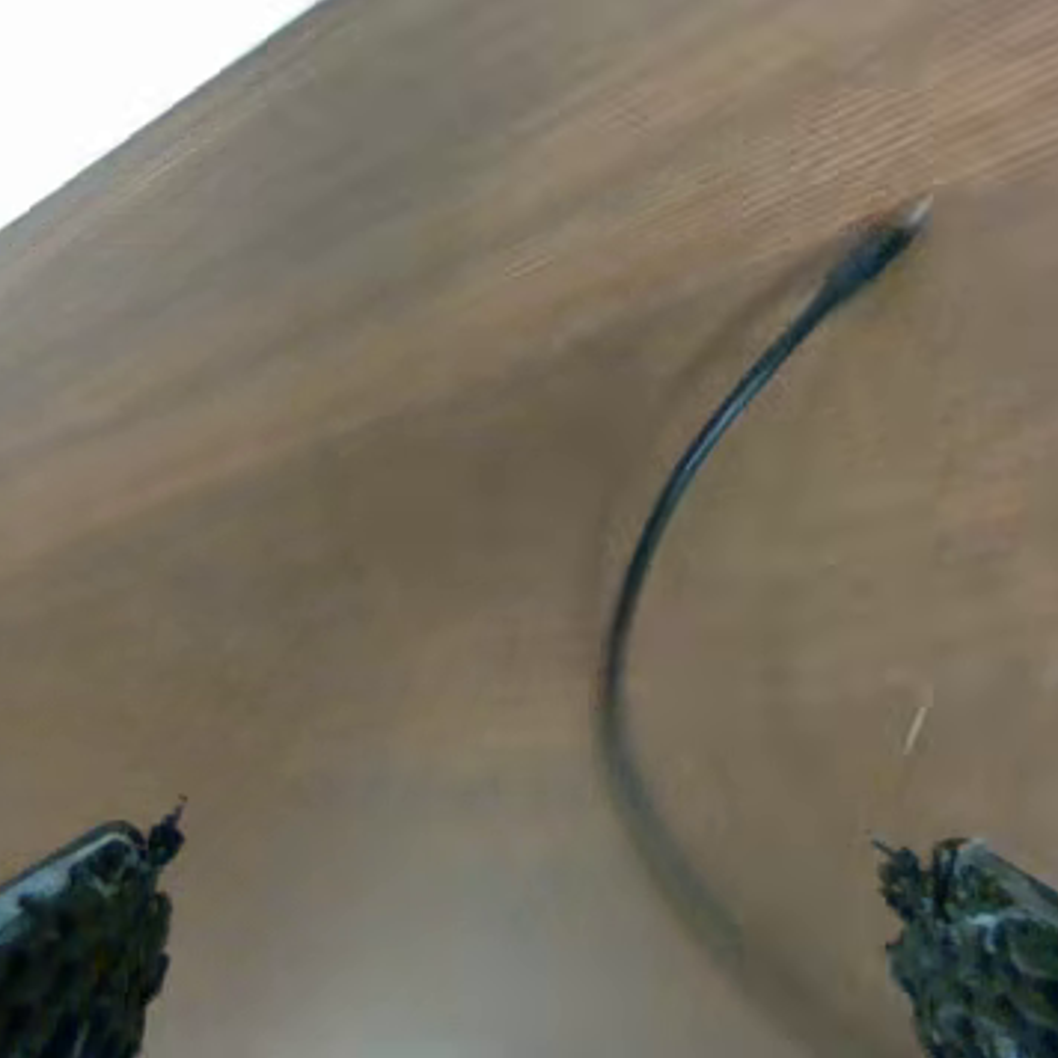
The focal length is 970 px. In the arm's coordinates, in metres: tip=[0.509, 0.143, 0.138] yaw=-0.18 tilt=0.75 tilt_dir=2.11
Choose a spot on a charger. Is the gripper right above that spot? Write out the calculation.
Charger: pixel (878, 251)
Going straight down, the gripper lands at: (886, 740)
Gap right in the image ≈ 0.001 m
Gap up in the image ≈ 0.117 m
Image right, in the arm's axes = (cos(yaw), sin(yaw)) = (cos(-0.18), sin(-0.18)) = (0.984, -0.179)
Image up, in the arm's axes = (-sin(yaw), cos(yaw)) = (0.179, 0.984)
Move = gap right × image right + gap up × image up = 0.001 × (0.984, -0.179) + 0.117 × (0.179, 0.984) = (0.022, 0.115) m
Target = tip + move = (0.509, 0.143) + (0.022, 0.115) = (0.531, 0.258) m
Length of the move = √(0.022² + 0.115²) = 0.117 m
Lined up (within 0.02 m)? 0.117 ≥ 0.02, so no
